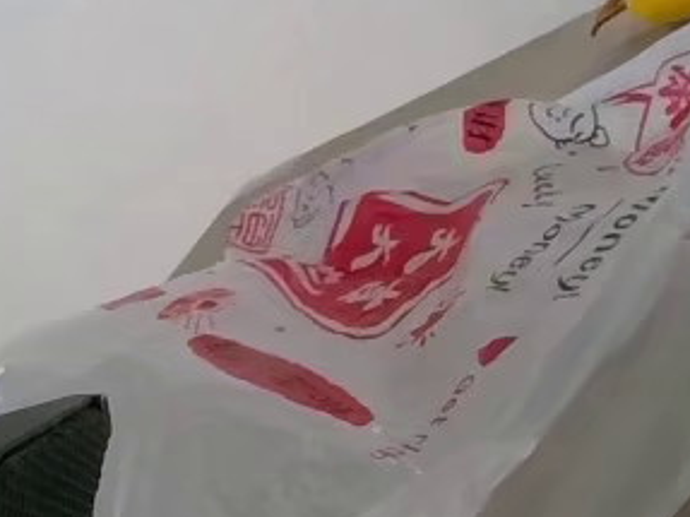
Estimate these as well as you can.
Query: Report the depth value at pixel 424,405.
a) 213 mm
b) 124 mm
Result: a)
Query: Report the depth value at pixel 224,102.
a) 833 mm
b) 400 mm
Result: a)
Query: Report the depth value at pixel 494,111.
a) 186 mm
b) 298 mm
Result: b)
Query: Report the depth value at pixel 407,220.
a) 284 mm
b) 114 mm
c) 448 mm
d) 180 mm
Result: a)
